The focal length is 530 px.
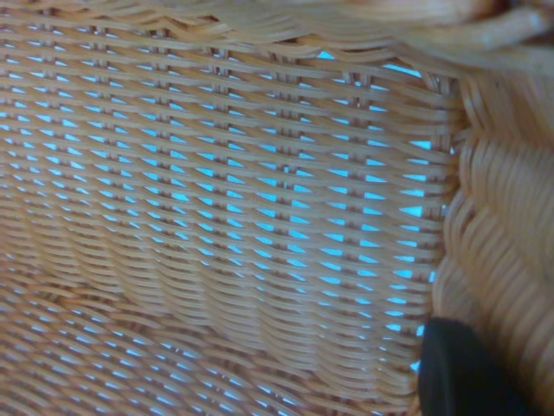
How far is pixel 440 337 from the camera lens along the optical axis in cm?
11.2

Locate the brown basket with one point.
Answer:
(242, 198)

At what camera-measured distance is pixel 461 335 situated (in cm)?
11.1

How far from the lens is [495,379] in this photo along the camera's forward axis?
9.4 centimetres
